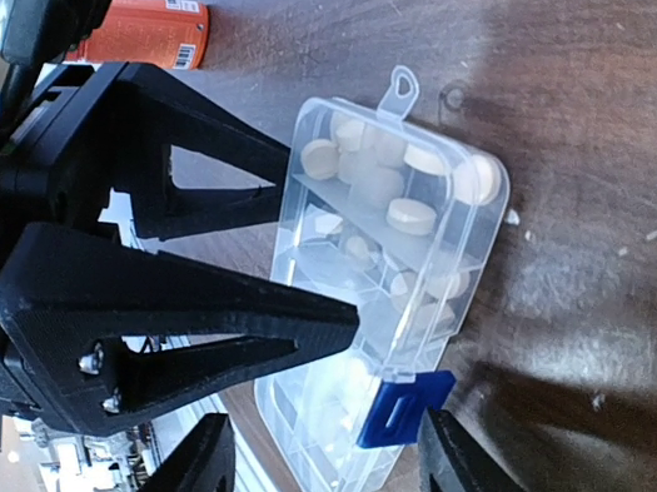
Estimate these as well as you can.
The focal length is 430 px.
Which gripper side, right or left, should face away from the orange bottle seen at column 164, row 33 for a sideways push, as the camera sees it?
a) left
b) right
b)
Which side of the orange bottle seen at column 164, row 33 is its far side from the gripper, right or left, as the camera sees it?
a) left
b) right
a)
